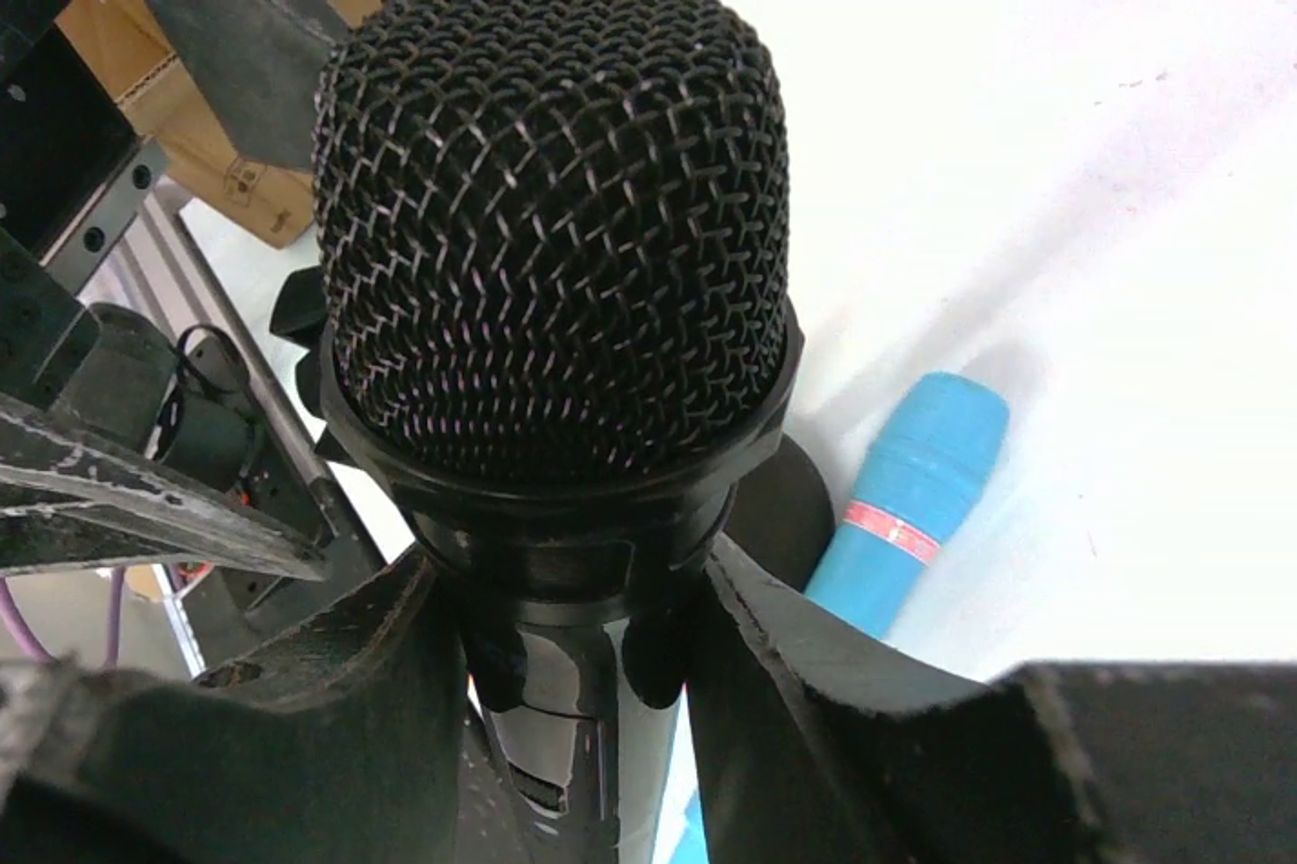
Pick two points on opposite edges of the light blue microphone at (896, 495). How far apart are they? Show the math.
Physical size ≈ 4.0 cm
Edges: (858, 476), (957, 526)
Apparent size = √((957 − 858)² + (526 − 476)²) = 111 px
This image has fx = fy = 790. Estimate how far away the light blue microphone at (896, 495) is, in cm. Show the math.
Distance = focal length × physical size ÷ apparent size = 790 × 4.0 ÷ 111 = 28.5 cm
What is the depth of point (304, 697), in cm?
6.2
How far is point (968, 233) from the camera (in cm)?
35.8
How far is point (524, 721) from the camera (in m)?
0.12
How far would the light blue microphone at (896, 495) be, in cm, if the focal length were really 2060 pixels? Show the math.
Distance = focal length × physical size ÷ apparent size = 2060 × 4.0 ÷ 111 = 74.2 cm
